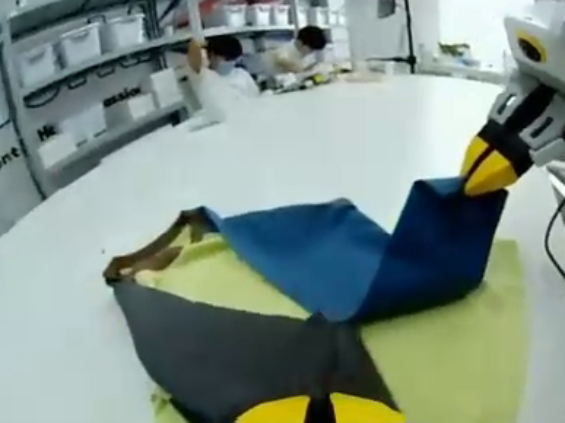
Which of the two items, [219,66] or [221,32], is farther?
[221,32]

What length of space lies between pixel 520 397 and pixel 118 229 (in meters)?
0.558

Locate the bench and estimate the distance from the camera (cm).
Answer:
(327, 140), 64.8 cm

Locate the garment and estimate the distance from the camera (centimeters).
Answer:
[283,286], 28.5 centimeters

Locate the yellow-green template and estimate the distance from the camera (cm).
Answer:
(459, 359), 18.5 cm

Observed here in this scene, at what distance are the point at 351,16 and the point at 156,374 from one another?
5.319 m

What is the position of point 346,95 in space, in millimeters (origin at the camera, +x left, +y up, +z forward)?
(-234, 452, 1119)

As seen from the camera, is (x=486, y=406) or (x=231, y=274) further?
(x=231, y=274)

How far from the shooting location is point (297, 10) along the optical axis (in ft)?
10.239

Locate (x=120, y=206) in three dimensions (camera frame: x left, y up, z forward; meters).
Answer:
(0.319, 0.019, 0.551)

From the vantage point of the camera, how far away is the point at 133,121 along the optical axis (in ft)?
6.737

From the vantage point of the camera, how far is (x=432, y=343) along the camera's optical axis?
204mm

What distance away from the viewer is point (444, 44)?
316.7 cm

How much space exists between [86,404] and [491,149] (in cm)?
41.3

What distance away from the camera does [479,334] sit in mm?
198

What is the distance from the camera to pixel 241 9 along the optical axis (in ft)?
8.597

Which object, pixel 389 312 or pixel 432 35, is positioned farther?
pixel 432 35

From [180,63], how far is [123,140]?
3.223ft

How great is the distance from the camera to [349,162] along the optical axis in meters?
0.525

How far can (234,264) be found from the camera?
0.328 meters
